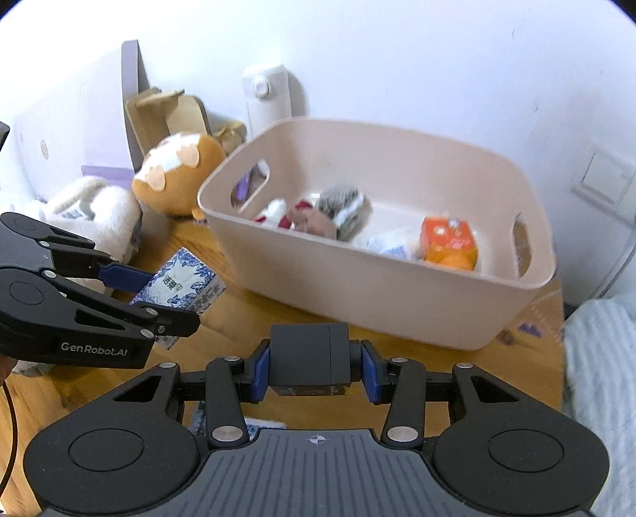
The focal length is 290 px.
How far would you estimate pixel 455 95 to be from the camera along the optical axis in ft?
0.97

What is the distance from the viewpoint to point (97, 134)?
1.589 ft

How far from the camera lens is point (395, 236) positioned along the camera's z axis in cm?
33.9

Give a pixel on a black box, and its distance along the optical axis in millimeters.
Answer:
(310,364), 112 millimeters

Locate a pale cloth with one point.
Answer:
(600, 378)

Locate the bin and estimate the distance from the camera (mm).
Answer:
[398, 302], 217 mm

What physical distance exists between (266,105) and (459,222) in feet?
0.94

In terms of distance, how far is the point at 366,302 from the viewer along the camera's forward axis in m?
0.23

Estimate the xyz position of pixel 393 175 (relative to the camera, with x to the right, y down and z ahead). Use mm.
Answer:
(100, -123, 350)

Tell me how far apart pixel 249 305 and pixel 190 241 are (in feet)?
0.47

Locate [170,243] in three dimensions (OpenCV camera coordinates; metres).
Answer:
(-0.197, -0.042, 0.374)

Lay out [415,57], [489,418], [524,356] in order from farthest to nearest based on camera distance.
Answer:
[415,57] → [524,356] → [489,418]

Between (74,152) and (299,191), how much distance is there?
675mm

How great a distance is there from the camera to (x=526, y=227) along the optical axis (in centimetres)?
22.6

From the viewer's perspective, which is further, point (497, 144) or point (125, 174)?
point (125, 174)

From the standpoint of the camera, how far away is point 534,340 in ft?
0.78

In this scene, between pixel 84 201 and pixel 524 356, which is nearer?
pixel 524 356

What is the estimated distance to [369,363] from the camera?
0.10 meters

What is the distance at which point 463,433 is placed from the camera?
0.171ft

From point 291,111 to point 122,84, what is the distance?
0.36 meters
